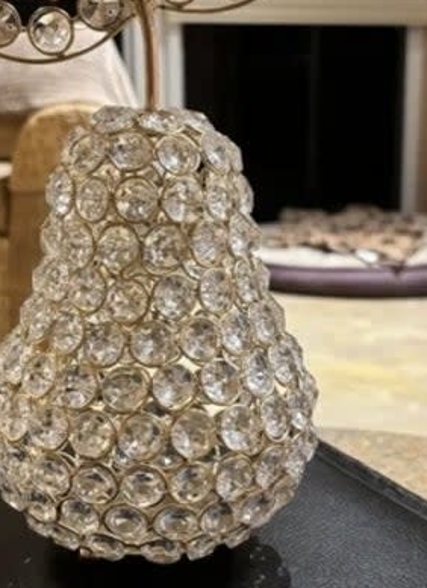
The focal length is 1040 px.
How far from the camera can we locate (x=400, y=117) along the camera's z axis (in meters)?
4.48

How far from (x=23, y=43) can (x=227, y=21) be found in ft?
12.1

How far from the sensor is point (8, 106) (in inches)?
110

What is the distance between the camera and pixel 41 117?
7.67 ft

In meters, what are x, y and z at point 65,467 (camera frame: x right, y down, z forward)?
(-0.07, 0.09, 0.52)

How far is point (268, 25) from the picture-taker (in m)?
4.19

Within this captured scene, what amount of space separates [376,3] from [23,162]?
235 centimetres

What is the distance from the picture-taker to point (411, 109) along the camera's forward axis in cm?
446

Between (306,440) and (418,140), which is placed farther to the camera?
(418,140)

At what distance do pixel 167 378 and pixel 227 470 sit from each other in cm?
6

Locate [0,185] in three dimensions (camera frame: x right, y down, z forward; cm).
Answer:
(-49, -25, 238)

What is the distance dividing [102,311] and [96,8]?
160 mm

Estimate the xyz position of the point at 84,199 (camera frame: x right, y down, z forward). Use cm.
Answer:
(-7, -5, 53)

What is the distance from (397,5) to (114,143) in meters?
4.00

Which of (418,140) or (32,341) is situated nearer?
(32,341)

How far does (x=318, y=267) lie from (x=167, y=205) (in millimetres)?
2831

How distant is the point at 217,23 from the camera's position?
13.8ft

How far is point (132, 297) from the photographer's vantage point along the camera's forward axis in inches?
20.3

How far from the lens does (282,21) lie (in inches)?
160

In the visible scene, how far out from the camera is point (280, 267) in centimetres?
336

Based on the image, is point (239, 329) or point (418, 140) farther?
point (418, 140)
